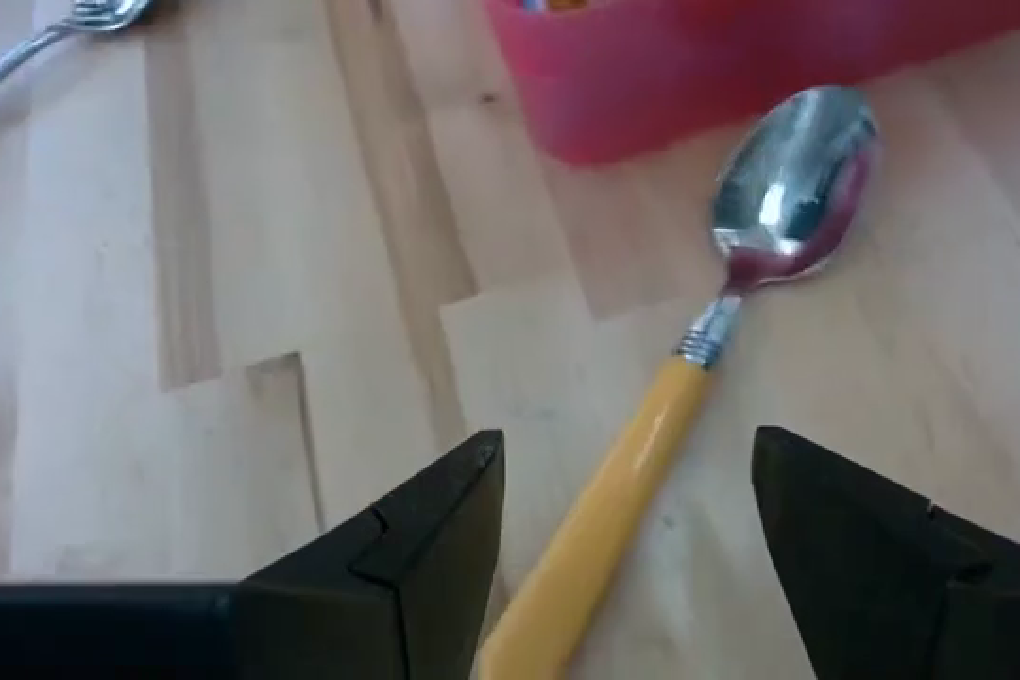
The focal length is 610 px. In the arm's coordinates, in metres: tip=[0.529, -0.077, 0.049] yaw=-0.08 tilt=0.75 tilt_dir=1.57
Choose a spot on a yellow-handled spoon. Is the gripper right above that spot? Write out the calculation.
Yellow-handled spoon: at (720, 340)
Spot straight below the gripper: (629, 497)
Error right in the picture ~ 0.028 m
Error up in the picture ~ 0.044 m
Picture right, in the arm's axes = (cos(yaw), sin(yaw)) = (cos(-0.08), sin(-0.08)) = (0.997, -0.080)
Picture up, in the arm's axes = (-sin(yaw), cos(yaw)) = (0.080, 0.997)
Move = error right * picture right + error up * picture up = 0.028 * (0.997, -0.080) + 0.044 * (0.080, 0.997) = (0.031, 0.042) m
Target = tip + move = (0.529, -0.077) + (0.031, 0.042) = (0.560, -0.035) m
Distance to move = sqrt(0.031**2 + 0.042**2) = 0.052 m
Lined up (within 0.02 m)? 0.052 >= 0.02, so no
